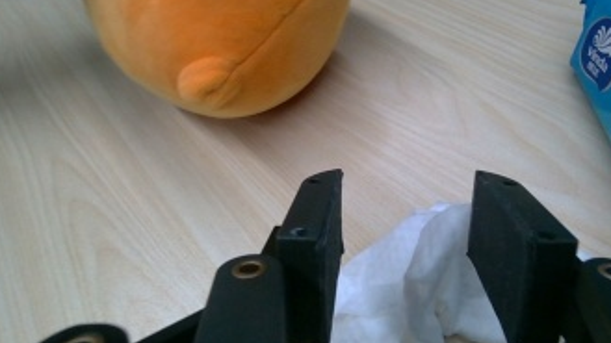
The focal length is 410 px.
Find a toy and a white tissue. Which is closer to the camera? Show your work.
Toy: pixel (218, 19), depth ≈ 16.9 cm
White tissue: pixel (413, 299), depth ≈ 12.3 cm
Comparison: 12.3 < 16.9
Closer: white tissue
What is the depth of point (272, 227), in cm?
18.5
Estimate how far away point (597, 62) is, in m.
0.18
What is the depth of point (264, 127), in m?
0.23
